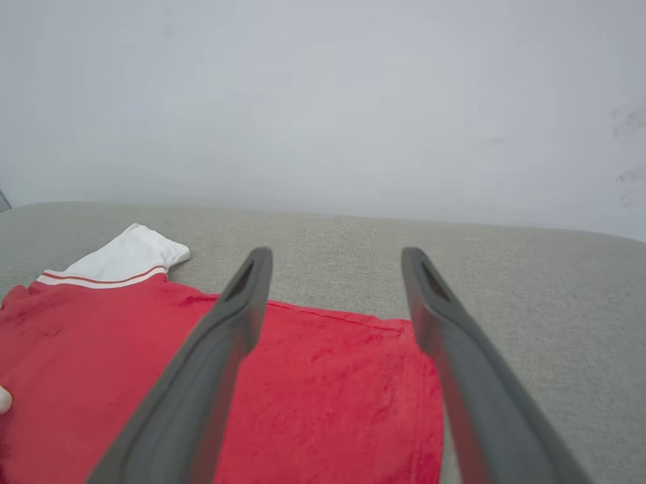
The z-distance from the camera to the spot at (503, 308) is 11.6 in.
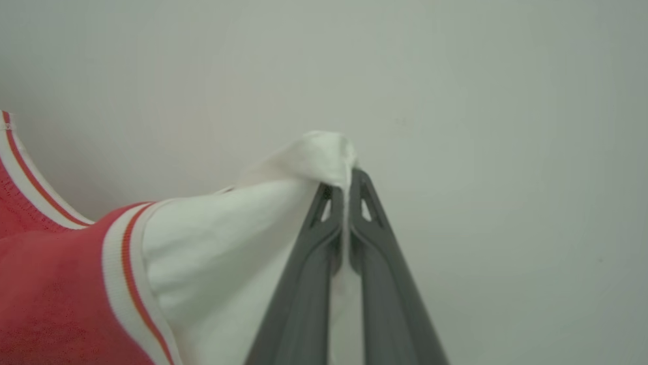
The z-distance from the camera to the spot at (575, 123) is 8.6 in.
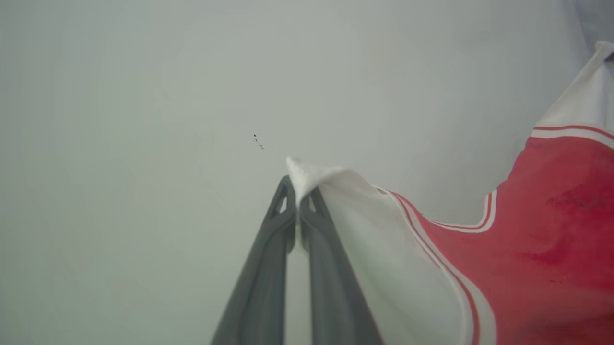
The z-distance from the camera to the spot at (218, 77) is 18.1 in.
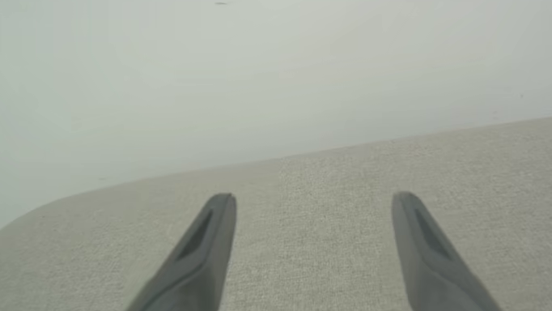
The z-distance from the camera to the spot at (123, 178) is 27.4 in.
